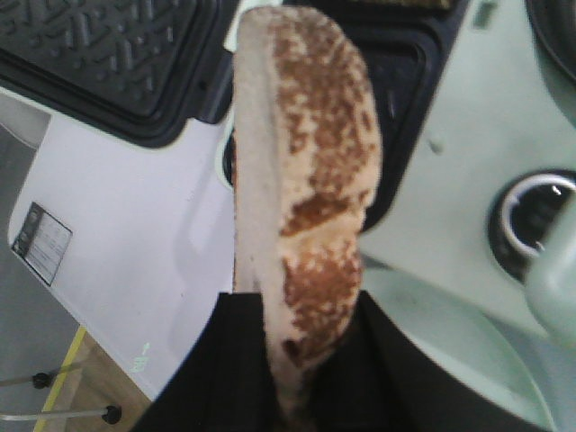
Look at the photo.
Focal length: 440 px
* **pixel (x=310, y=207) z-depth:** 7 cm
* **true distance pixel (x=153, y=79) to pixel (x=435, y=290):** 22 cm
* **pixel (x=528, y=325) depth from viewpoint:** 18 cm
